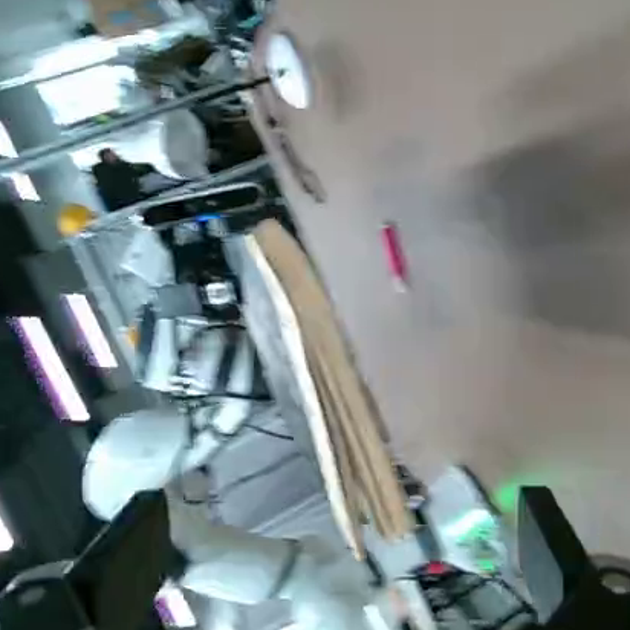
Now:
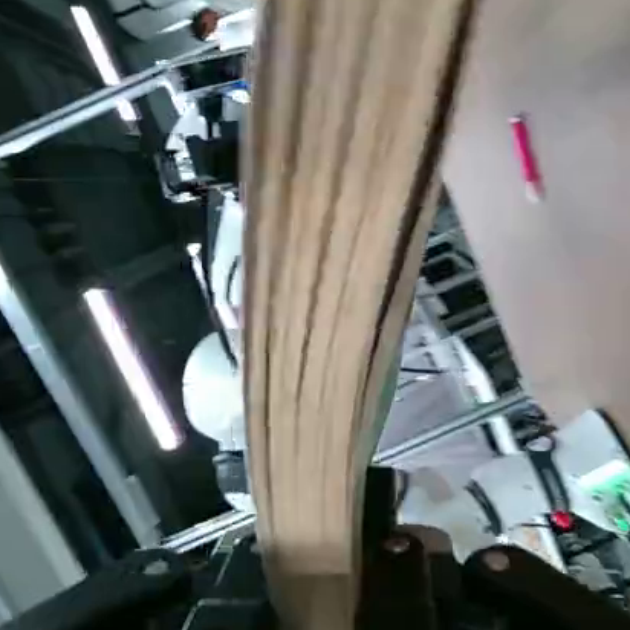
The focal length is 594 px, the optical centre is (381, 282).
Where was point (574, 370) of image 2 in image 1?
[438, 432]
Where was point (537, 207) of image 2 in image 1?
[404, 297]
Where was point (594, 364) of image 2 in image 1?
[455, 427]
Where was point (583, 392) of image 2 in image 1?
[446, 448]
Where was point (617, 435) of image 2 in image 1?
[477, 486]
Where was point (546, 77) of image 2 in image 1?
[412, 199]
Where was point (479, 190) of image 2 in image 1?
[349, 275]
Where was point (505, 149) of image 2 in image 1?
[375, 245]
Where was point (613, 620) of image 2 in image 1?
on the gripper
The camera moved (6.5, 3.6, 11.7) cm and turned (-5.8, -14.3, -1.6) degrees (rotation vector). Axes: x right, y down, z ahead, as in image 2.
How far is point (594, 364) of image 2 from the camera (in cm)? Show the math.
Same point in image 1: (455, 427)
Lens distortion: small
With the camera's turn undone = (455, 427) rotated by (5.8, 14.3, 1.6) degrees = (607, 376)
Shift in x = 607 − 594 = 13 px
Pixels from centre = 607 − 381 = 226 px
Depth = (focal length × move right − pixels from centre × move ahead) / shift = (594 × 6.5 − 226 × 11.7) / 13 = (3861 − 2644.2) / 13 = 1216.8 / 13 = 93.6 cm
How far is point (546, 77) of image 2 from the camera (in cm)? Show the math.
Same point in image 1: (412, 199)
Lens distortion: small
With the camera's turn undone = (412, 199) rotated by (5.8, 14.3, 1.6) degrees = (572, 134)
Shift in y = 134 − 77 = 57 px
Pixels from centre = 134 − 282 = -148 px
Depth = (focal length × move down − pixels from centre × move ahead) / shift = (594 × 3.6 − (-148) × 11.7) / 57 = (2138.4 − (-1731.6)) / 57 = 3870 / 57 = 67.9 cm
